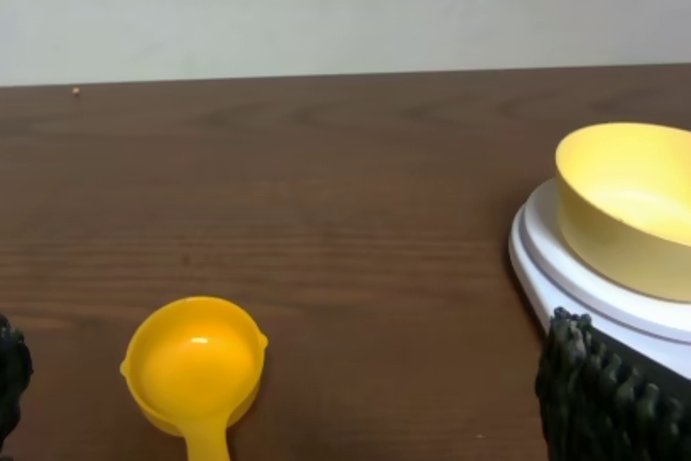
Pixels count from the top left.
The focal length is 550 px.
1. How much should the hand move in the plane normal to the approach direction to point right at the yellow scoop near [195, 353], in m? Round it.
Left 0.05 m; down 0.14 m
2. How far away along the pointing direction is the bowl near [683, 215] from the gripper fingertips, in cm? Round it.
20 cm
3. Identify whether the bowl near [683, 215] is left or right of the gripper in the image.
Right
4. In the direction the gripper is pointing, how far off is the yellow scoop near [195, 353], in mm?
138 mm
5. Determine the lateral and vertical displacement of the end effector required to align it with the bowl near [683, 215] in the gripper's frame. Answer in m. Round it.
Right 0.24 m; down 0.10 m
